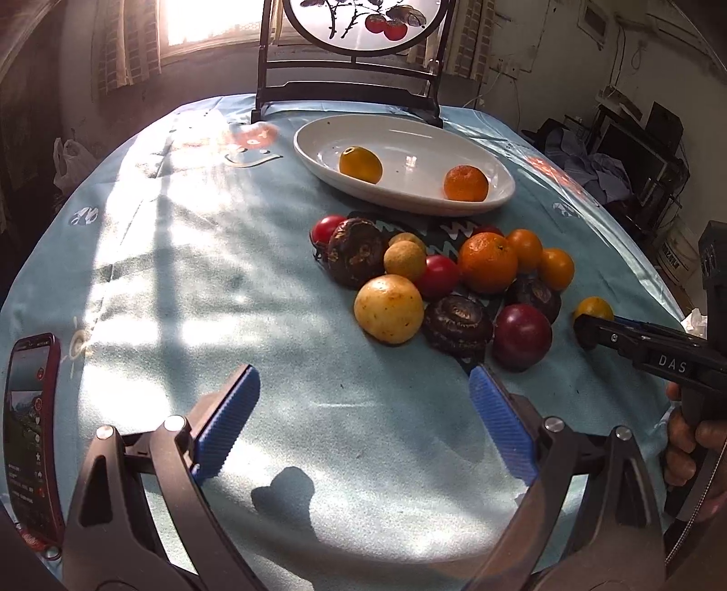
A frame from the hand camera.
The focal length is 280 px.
Query: In three-dimensional space, how far apart are the big tangerine located at (486,262) and the loose yellow-orange fruit located at (592,308)? Report lengths in centimetres. No need to be exact. Digits only.
Result: 10
Query: The spot at (357,132) farther than the loose yellow-orange fruit located at (592,308) by? Report lengths in centimetres. No need to be exact. Digits only.
Result: 18
Query: How far from the camera would you say the light blue cloth located at (181,272) is? Report lengths in centimetres. No need to be exact. Digits only.
Result: 17
Query: How far is the white oval dish located at (454,204) from me, looking through this camera? Report lengths in centimetres. No need to be exact. Digits only.
Result: 20
Query: Guess how far the dark-framed round screen located at (349,67) is from the lens. Report lengths in centimetres. No need to be exact. Digits only.
Result: 41
Query: Estimate the camera's range to the yellow fruit located at (389,308). Report lengths in centimetres. No need to be exact. Digits only.
Result: 14
